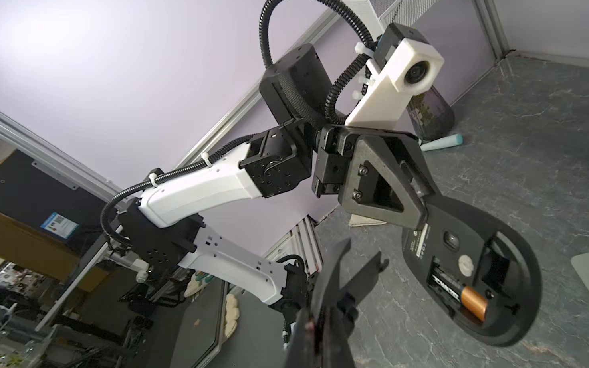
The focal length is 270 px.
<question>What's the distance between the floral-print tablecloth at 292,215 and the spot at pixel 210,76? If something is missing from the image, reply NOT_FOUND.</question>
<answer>NOT_FOUND</answer>
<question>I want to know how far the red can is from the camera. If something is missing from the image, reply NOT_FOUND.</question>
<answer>NOT_FOUND</answer>
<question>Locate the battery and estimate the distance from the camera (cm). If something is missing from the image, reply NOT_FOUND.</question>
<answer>463,293, 13.6 cm</answer>
